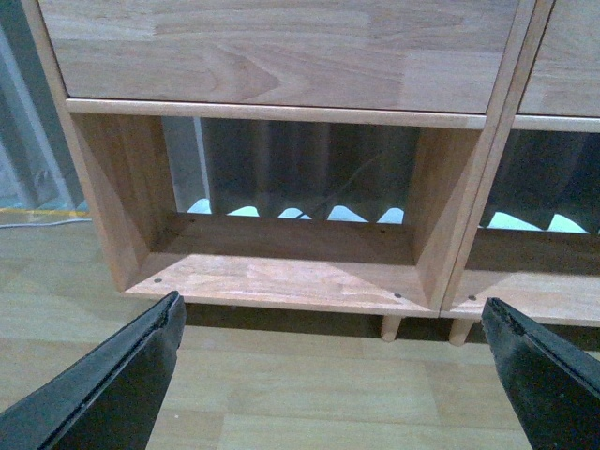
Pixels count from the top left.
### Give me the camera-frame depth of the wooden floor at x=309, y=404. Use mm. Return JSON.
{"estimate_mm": 642}

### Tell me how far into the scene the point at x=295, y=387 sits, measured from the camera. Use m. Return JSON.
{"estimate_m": 0.668}

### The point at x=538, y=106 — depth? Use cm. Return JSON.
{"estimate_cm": 44.4}

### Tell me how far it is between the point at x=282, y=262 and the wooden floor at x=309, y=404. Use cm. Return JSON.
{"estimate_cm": 27.3}

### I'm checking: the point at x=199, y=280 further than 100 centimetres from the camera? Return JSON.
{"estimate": false}

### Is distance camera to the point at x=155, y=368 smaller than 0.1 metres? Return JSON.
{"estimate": true}

